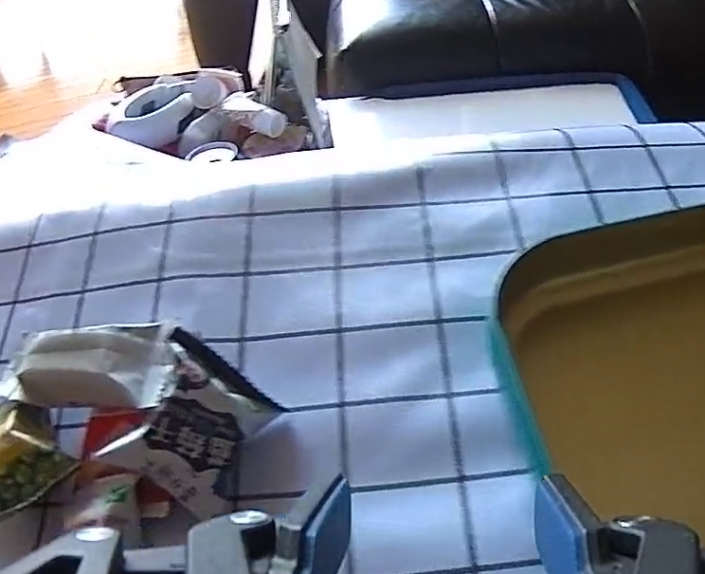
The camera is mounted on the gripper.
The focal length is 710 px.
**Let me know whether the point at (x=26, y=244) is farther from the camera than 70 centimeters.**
no

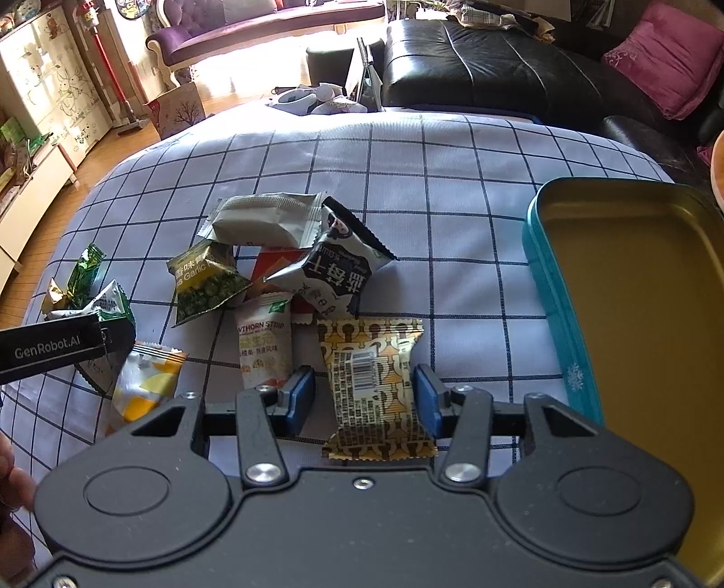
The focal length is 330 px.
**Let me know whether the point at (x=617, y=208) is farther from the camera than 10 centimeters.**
yes

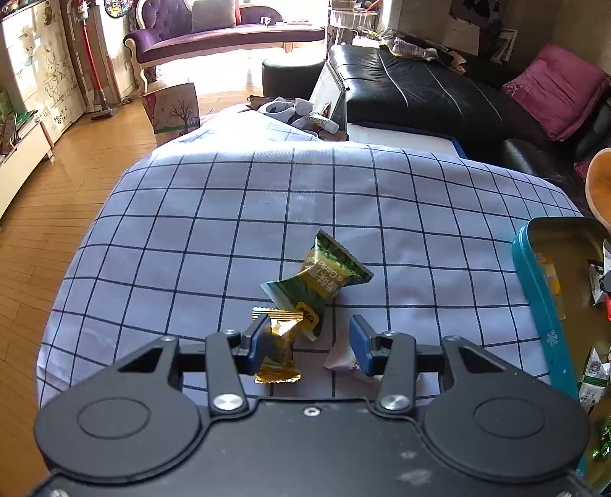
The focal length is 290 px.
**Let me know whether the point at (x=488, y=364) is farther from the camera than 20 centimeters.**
no

